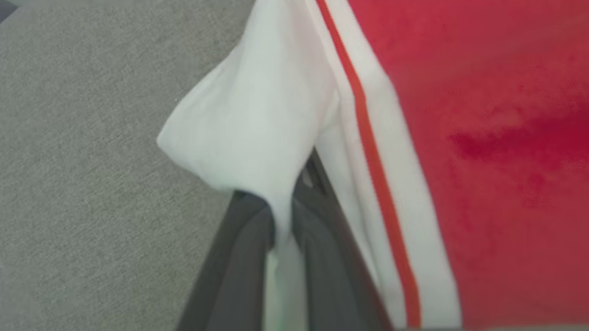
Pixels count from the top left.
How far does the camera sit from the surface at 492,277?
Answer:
approx. 12.6cm
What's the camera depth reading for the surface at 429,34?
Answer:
approx. 13.6cm
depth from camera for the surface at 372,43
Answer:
approx. 13.5cm
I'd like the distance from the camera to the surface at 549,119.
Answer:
approx. 12.9cm
